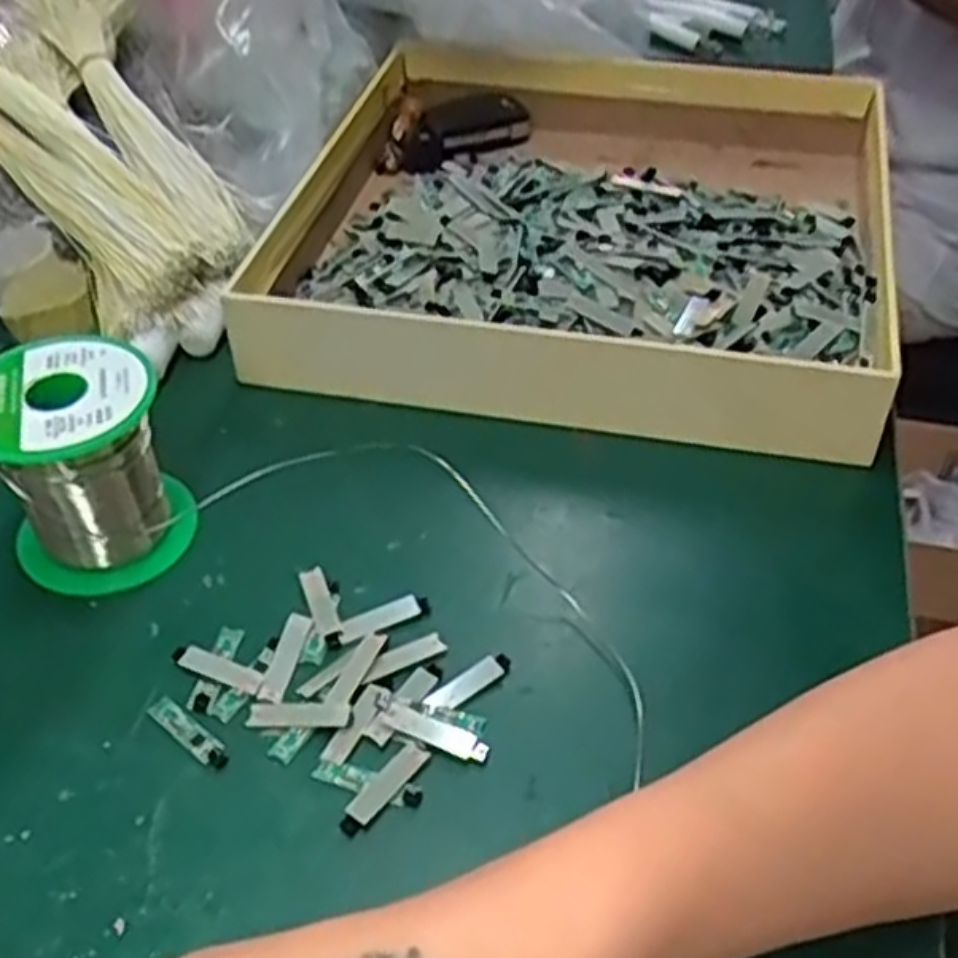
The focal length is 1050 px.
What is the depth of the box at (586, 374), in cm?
54.0
